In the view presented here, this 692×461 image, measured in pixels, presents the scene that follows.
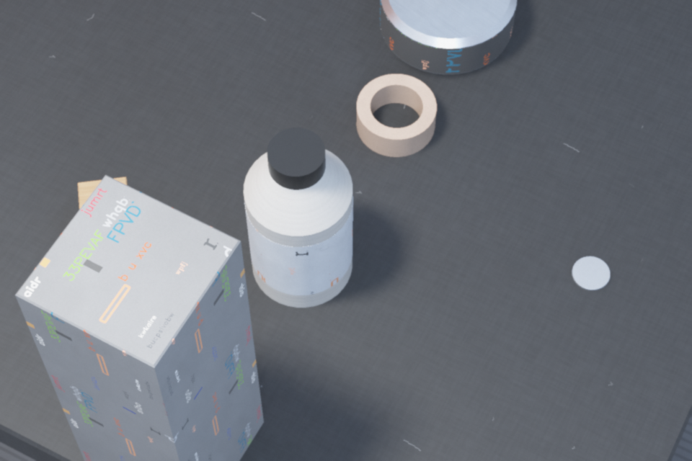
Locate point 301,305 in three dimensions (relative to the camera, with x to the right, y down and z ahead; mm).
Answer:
(-25, 43, 841)

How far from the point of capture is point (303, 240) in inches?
30.61

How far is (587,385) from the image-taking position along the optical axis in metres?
0.818

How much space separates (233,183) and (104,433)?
213mm

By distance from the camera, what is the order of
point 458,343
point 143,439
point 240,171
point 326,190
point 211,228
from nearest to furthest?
1. point 211,228
2. point 143,439
3. point 326,190
4. point 458,343
5. point 240,171

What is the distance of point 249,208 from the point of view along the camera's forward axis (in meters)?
0.781

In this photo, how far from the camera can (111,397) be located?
26.35 inches

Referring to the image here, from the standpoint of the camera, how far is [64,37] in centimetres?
94.1

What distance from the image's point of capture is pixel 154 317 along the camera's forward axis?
2.021 feet

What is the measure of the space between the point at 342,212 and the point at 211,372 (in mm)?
137

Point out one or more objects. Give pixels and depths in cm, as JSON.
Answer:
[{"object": "coin", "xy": [590, 273], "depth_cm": 85.2}]

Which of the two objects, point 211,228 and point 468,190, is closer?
point 211,228

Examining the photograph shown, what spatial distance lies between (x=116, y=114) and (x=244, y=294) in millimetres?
275

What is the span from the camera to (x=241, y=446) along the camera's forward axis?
78.5cm

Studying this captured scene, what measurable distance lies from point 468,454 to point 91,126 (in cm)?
30.9

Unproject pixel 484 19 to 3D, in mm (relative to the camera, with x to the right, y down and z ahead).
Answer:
(84, -129, 903)

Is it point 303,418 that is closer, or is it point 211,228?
point 211,228

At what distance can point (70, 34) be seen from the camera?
0.942 m
